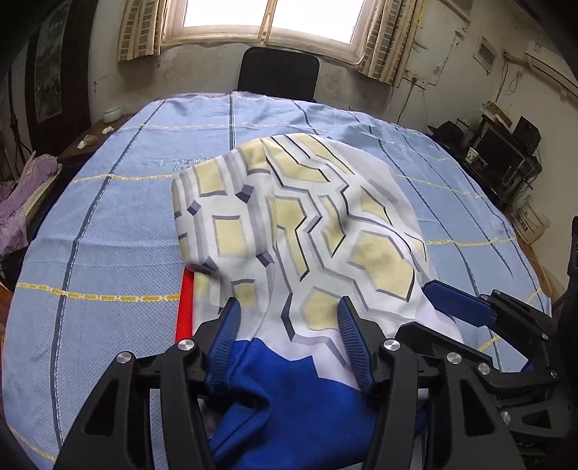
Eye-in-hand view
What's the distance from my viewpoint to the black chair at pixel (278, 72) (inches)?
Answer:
36.7
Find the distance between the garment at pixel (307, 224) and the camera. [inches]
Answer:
5.2
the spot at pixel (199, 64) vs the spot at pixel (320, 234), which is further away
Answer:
spot at pixel (199, 64)
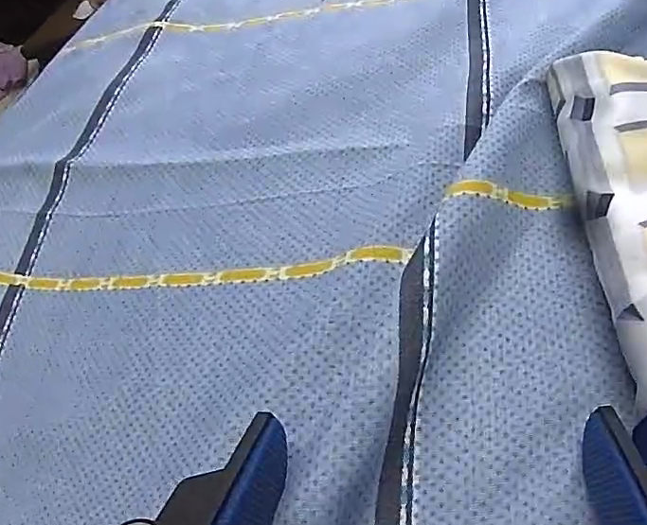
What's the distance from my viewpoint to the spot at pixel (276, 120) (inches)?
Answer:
8.2
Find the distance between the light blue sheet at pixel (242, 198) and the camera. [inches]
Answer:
7.4
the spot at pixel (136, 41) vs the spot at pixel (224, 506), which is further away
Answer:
spot at pixel (136, 41)
